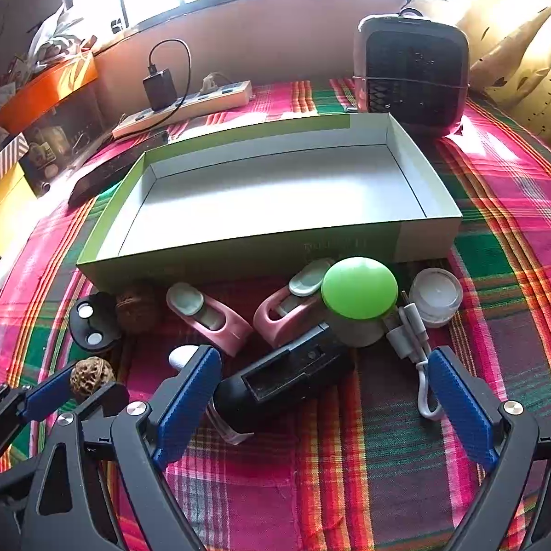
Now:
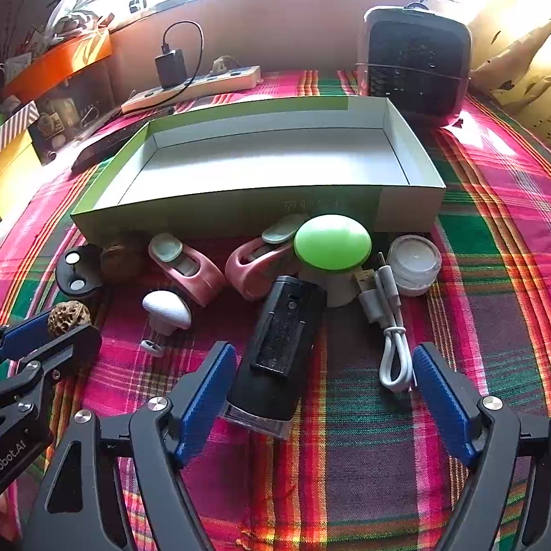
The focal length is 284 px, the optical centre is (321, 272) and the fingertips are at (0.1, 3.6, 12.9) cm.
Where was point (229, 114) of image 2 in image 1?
[227, 140]
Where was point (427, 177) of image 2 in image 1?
[441, 203]
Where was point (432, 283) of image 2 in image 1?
[454, 314]
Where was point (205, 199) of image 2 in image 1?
[220, 246]
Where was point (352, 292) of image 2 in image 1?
[379, 331]
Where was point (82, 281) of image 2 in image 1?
[98, 334]
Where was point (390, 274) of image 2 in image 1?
[416, 312]
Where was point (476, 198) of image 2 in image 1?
[486, 214]
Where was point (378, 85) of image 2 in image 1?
[377, 98]
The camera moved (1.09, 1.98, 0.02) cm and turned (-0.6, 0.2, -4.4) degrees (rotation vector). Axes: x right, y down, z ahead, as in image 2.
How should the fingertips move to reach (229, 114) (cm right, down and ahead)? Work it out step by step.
In image 1: (227, 140)
Lens distortion: too large to triangulate
Estimated depth: about 22.5 cm
Right of the camera: about -8.6 cm
Down from the camera: about -14.7 cm
Offset = (right, down, depth) - fingertips = (-8.6, -14.7, 22.5) - (0.1, 3.6, 12.9) = (-8.7, -18.3, 9.6) cm
Is that point where the fingertips would close? no
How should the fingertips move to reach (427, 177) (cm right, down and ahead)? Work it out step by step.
In image 1: (441, 203)
Lens distortion: too large to triangulate
Estimated depth: about 15.5 cm
Right of the camera: about 6.4 cm
Down from the camera: about -5.7 cm
Offset = (right, down, depth) - fingertips = (6.4, -5.7, 15.5) - (0.1, 3.6, 12.9) = (6.3, -9.3, 2.6) cm
Is that point where the fingertips would close? no
